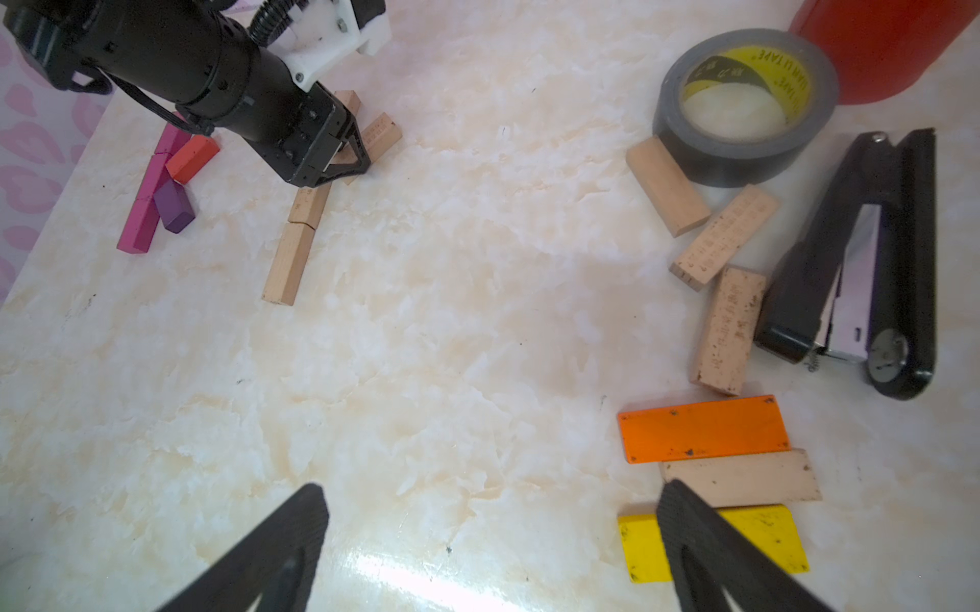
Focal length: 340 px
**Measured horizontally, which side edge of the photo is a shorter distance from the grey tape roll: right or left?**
right

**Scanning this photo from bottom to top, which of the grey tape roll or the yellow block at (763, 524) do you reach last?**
the grey tape roll

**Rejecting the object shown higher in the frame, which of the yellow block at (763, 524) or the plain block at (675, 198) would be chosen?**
the yellow block

